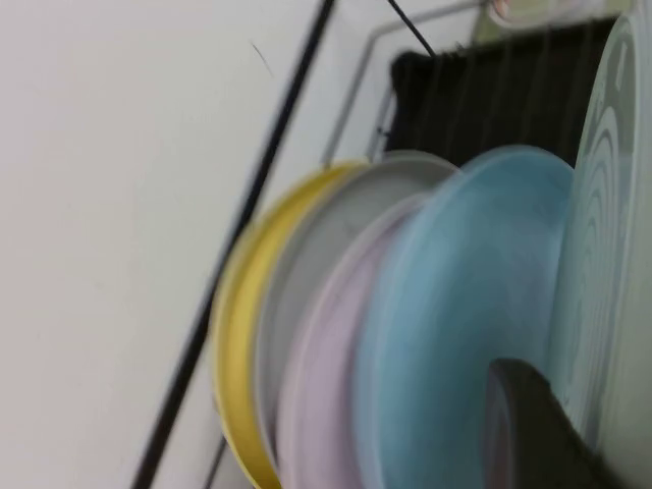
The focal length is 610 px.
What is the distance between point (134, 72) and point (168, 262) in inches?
4.60

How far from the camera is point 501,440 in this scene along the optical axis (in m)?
0.097

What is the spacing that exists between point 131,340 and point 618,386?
0.330 meters

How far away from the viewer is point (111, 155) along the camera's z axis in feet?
1.210

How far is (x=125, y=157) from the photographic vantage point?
1.225ft

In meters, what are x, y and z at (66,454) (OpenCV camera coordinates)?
(-0.151, 0.119, 0.367)

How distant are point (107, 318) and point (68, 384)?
44 mm

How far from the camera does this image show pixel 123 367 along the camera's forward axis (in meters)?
0.383

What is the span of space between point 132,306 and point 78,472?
10.3cm

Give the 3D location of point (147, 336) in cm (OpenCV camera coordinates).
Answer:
(-11.1, 5.3, 39.0)

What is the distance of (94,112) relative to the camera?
0.362 m

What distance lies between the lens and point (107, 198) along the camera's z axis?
370 mm

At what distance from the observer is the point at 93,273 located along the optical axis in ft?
1.210

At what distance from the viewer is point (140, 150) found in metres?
0.378

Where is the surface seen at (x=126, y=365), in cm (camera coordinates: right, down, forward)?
(-12.1, 6.9, 38.4)

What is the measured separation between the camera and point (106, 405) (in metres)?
0.378

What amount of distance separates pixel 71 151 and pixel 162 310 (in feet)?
0.362

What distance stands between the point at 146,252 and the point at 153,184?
42mm
